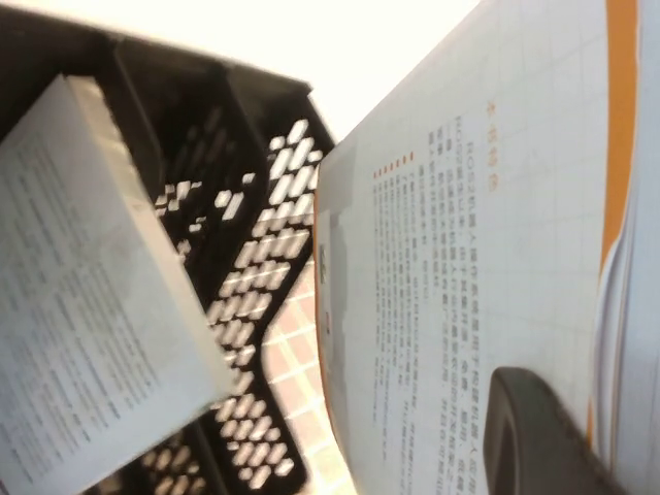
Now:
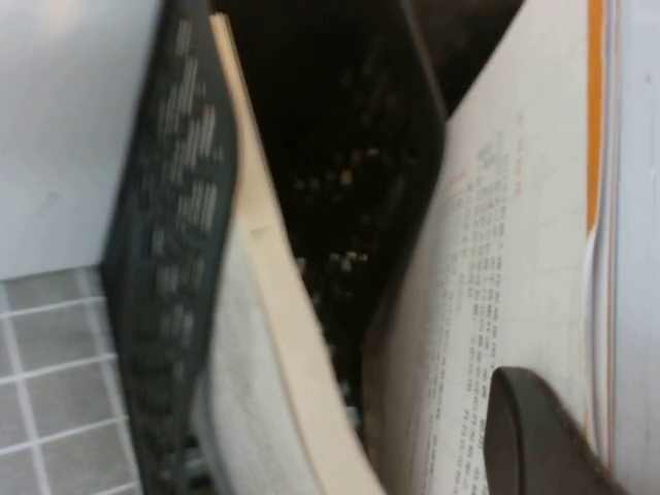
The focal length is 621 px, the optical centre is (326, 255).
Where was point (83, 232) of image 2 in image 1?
out of view
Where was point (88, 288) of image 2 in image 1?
out of view
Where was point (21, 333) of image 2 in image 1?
out of view
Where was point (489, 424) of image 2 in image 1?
on the gripper
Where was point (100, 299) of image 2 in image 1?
out of view
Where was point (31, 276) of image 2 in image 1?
out of view
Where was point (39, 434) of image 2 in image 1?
out of view
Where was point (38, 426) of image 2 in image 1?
out of view
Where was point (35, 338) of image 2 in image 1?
out of view
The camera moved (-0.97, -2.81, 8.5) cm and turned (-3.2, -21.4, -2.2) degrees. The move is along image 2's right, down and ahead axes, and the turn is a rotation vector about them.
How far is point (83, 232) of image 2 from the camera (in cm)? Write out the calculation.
In image 1: out of view, so can't triangulate
Depth ≈ 43.4 cm
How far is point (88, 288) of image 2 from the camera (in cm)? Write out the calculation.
In image 1: out of view, so can't triangulate
Depth ≈ 46.6 cm
